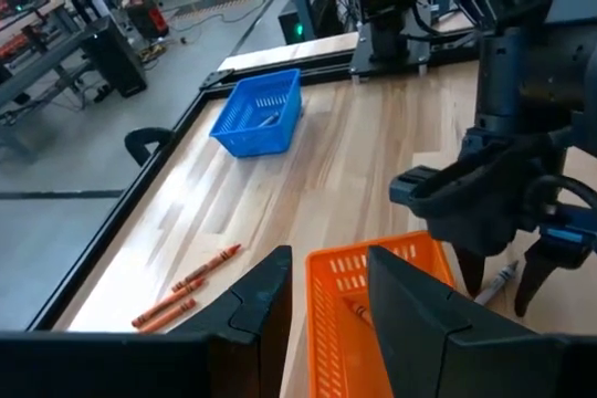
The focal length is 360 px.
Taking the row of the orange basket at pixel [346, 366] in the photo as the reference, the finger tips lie above it.
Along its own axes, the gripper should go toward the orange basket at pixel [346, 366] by 2.7 cm right and 17.3 cm down.
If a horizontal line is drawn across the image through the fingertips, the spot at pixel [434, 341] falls below it.
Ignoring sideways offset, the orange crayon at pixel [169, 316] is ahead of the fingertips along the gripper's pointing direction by 22.2 cm.
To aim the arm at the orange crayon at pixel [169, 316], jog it 15.2 cm left and 19.2 cm down.
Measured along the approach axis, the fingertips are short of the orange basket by 13.4 cm.
